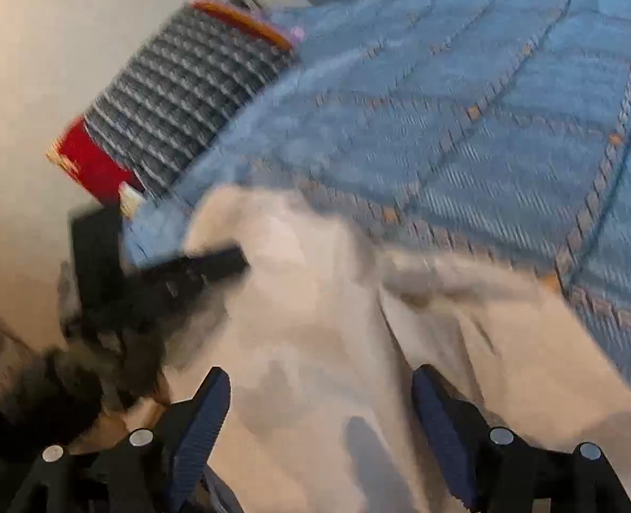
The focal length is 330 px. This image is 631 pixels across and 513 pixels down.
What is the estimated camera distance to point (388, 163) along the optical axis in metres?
0.289

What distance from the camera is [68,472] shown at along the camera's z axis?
0.164 feet

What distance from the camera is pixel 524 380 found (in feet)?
0.362

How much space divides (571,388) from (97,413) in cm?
40.9

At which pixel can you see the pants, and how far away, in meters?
[324,307], 0.189 meters

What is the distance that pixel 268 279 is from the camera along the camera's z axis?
0.249m

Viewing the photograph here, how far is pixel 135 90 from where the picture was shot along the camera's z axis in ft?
2.050

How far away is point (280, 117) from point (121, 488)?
1.842 feet

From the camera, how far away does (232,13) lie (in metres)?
0.734

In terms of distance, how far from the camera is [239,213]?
349 millimetres

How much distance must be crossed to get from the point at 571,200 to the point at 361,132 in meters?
0.244

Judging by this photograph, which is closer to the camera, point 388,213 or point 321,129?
point 388,213

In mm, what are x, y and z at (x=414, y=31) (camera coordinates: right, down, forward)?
(163, -386, 444)

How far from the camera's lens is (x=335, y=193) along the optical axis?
1.034 ft

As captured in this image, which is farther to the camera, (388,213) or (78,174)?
(78,174)

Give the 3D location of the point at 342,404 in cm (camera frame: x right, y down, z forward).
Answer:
(1.3, 7.4, 15.3)

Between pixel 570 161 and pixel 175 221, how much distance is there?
54.8 centimetres

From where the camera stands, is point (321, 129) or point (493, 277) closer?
point (493, 277)
